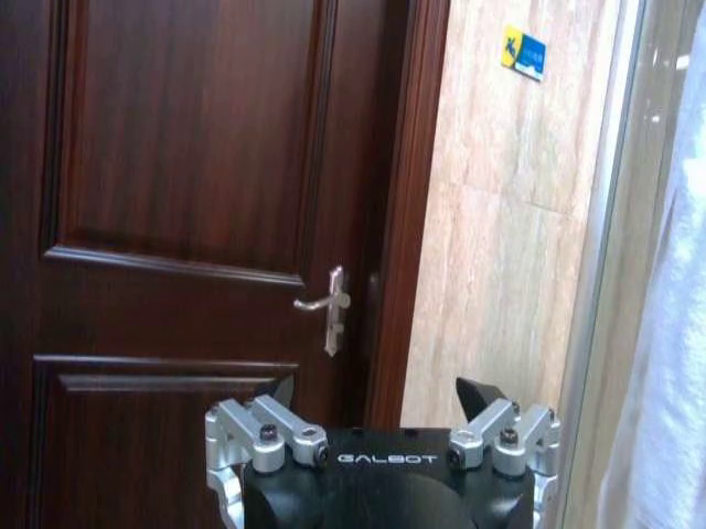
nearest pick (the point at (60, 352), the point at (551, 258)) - The point at (60, 352)
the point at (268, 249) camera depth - 728 millimetres
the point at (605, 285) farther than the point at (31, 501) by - 267 millimetres
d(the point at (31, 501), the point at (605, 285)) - 1236 millimetres
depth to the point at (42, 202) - 590 millimetres
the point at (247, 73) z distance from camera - 691 millimetres
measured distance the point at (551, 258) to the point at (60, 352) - 1033 millimetres
